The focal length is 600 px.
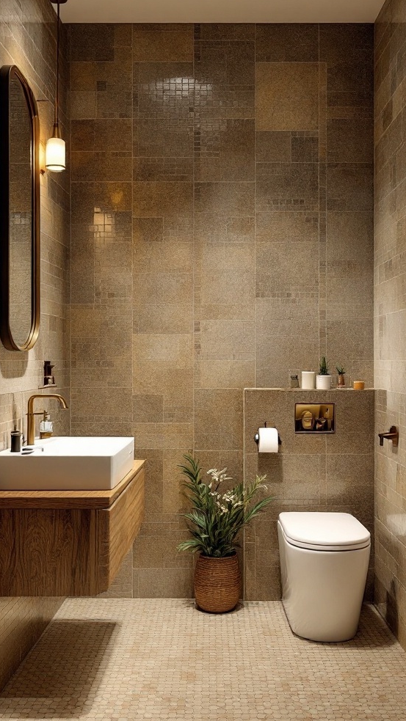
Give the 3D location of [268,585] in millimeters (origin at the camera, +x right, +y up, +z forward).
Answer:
(330, -1139, 3022)

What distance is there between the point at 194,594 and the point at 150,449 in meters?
0.79

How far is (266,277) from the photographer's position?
10.3 feet

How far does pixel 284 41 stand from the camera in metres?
3.12

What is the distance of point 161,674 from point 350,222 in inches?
90.6

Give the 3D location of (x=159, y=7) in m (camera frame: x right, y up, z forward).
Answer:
(-0.22, 1.75, 2.99)

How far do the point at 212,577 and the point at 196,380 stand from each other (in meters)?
0.98

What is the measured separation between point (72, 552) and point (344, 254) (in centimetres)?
203

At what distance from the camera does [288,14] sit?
3.04 meters

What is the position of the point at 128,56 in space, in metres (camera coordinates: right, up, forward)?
(-0.39, 1.58, 3.13)

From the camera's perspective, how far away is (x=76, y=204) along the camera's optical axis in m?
3.15

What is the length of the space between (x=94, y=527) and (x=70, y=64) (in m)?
2.42

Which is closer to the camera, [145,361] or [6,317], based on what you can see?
[6,317]

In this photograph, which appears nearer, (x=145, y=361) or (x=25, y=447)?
(x=25, y=447)

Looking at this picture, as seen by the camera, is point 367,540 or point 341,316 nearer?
point 367,540

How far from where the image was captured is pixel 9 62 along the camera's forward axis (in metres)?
2.30

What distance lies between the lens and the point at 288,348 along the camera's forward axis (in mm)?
3132

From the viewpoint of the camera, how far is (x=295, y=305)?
123 inches

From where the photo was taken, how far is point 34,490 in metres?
2.09

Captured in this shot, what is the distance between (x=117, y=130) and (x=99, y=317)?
0.98 m

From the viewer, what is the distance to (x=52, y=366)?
2.53 m
